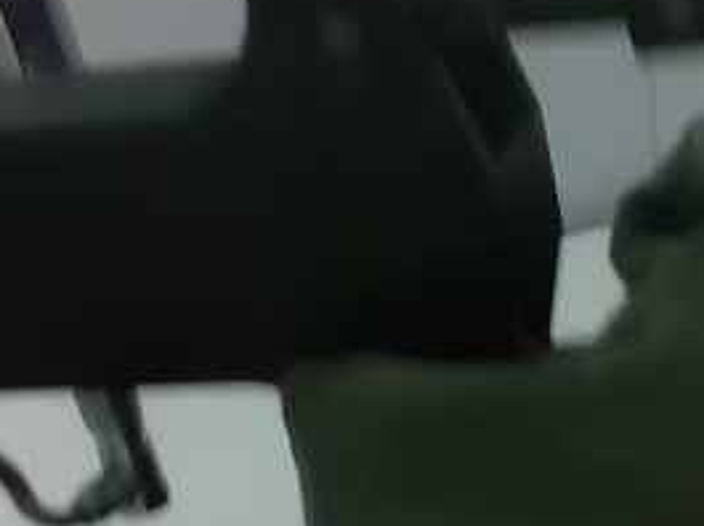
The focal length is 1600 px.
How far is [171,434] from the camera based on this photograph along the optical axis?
685 millimetres

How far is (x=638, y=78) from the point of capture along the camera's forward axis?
0.966m

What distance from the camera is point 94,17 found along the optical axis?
0.801 m

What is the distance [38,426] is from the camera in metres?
0.719

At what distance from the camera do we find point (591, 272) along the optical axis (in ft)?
2.828
